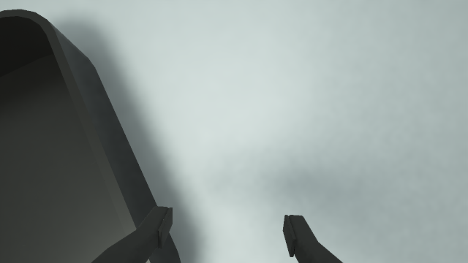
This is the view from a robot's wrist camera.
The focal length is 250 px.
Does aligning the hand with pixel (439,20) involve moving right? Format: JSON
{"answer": true}

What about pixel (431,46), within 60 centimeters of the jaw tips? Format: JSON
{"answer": true}

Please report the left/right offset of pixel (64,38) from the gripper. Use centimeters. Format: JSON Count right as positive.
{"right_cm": -14.3}

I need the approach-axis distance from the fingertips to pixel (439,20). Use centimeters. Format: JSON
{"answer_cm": 14.8}

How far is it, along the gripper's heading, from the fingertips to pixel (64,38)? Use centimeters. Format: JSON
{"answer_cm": 10.1}

